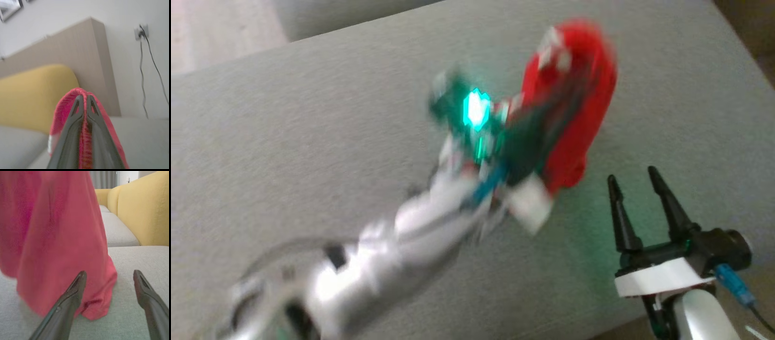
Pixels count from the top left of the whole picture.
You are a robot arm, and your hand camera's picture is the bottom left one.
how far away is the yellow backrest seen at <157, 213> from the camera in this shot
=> 501 mm
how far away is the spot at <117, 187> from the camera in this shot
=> 1650 mm
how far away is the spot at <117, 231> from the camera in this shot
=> 704 mm
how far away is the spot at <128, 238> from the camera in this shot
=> 636 mm
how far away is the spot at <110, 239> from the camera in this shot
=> 620 mm
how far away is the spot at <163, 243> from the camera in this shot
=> 533 mm
